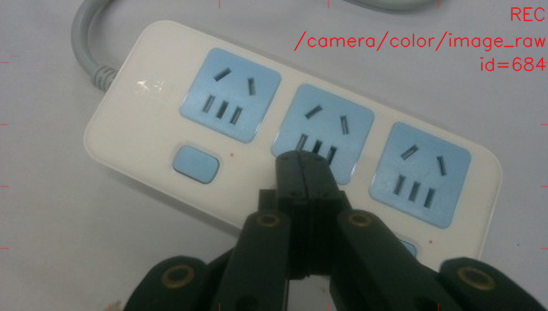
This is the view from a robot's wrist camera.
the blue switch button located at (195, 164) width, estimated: 0.011 m
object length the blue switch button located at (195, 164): 0.018 m
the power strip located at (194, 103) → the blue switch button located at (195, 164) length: 0.026 m
